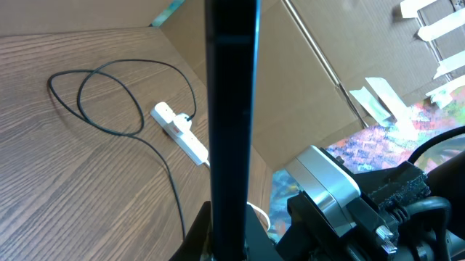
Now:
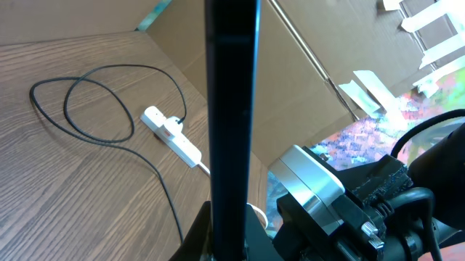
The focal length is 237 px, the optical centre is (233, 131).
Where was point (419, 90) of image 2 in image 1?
[432, 101]
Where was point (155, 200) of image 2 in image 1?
[160, 195]
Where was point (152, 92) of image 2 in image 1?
[163, 88]
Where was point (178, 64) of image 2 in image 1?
[189, 62]
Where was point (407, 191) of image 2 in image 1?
[424, 199]
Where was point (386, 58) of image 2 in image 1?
[400, 66]
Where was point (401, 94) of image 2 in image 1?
[413, 104]
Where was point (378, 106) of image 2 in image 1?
[389, 115]
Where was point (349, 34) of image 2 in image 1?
[363, 40]
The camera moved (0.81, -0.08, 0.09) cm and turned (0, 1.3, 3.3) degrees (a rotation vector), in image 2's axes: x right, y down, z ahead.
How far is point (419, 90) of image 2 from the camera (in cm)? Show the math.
Same point in image 1: (432, 101)
Lens distortion: small
Without the rotation = (432, 101) rotated by (0, -1.3, -3.3) degrees = (421, 91)
Parallax in x = 421 - 419 = 2 px, too small to triangulate
Depth by eye ≈ 87.2 cm
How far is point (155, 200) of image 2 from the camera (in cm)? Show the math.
Same point in image 1: (160, 195)
Lens distortion: small
Without the rotation = (160, 195) rotated by (0, -1.3, -3.3) degrees = (158, 200)
Parallax in x = 158 - 155 = 3 px, too small to triangulate
Depth by eye ≈ 51.9 cm
